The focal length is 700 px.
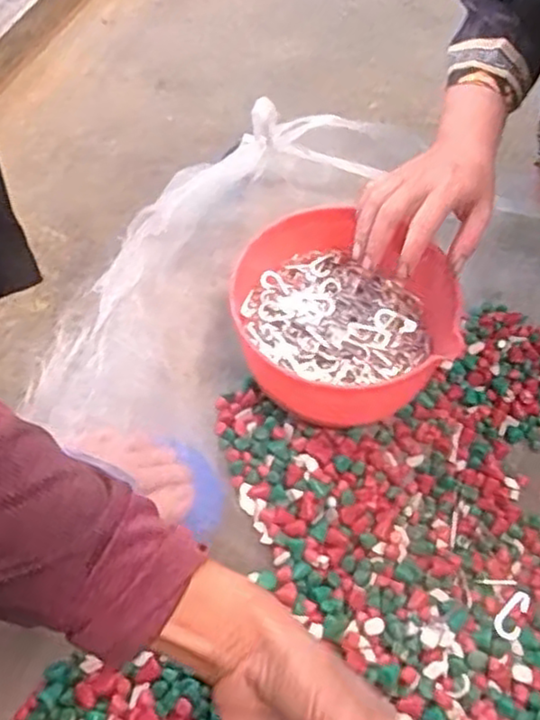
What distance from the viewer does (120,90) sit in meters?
1.069

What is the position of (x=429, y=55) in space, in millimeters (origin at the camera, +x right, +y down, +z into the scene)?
(264, -505, 1112)

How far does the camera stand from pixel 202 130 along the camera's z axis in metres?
1.026

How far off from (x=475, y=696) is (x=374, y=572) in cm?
10.4

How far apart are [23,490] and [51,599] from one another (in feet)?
0.169

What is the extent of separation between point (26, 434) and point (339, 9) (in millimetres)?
1143

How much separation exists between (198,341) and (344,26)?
832 mm

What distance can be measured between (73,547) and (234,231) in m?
0.453

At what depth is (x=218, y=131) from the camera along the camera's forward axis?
1027 mm

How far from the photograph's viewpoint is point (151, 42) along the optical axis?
1.156 m

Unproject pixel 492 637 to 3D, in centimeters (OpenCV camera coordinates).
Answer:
(15.9, 19.5, 49.7)

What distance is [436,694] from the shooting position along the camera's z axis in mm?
468

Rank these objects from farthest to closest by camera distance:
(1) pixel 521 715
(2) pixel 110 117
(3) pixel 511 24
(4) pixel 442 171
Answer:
(2) pixel 110 117
(3) pixel 511 24
(4) pixel 442 171
(1) pixel 521 715

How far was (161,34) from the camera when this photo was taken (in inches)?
46.25

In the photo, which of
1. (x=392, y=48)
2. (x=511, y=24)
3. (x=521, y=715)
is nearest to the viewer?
(x=521, y=715)

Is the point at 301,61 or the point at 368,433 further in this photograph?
the point at 301,61

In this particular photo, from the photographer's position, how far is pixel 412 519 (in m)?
0.557

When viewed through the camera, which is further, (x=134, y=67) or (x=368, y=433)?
(x=134, y=67)

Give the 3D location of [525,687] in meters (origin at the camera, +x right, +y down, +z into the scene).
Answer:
(0.175, 0.223, 0.480)

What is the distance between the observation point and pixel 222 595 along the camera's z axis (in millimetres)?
360

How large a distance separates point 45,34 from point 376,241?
2.463ft

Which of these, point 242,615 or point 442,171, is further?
point 442,171

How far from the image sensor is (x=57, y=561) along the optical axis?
326mm
